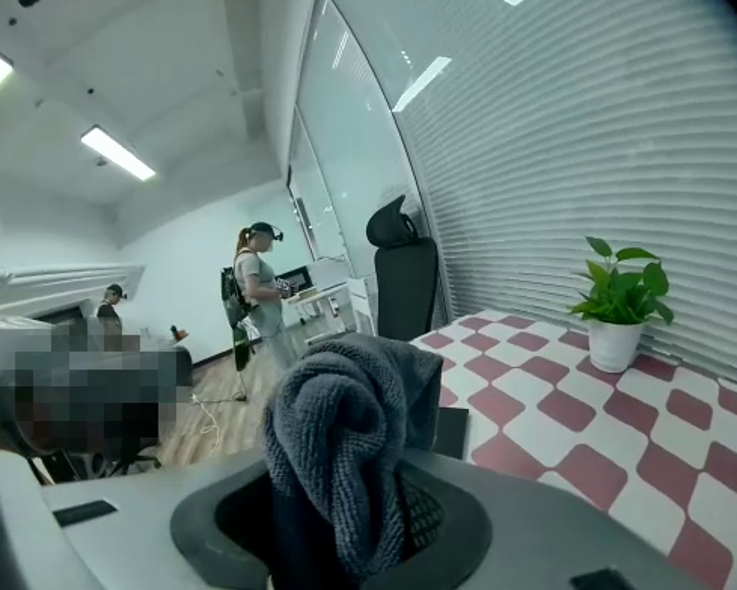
Question: At what distance from the camera does the cloth at pixel (345, 408) appear in centimetres? Digits only.
Answer: 7

Question: The notebook at pixel (451, 433) or the point at (354, 181): which one is nearer the camera?
Answer: notebook at pixel (451, 433)

Question: I need the actual distance from the cloth at pixel (345, 408) to the notebook at pixel (451, 433), not the on-screen one. I need it in centimetres. Digits only.
Answer: 30

Question: Depth estimate for the point at (318, 210), please. I need it in centimetres. Digits only.
Answer: 227

Question: For this image, determine the depth of the point at (223, 393). I need it in centimetres. Digits only.
Answer: 209

Question: Estimate the true distance between the point at (214, 444) and the point at (354, 181). I need it in centimetres. Digits only.
Answer: 217

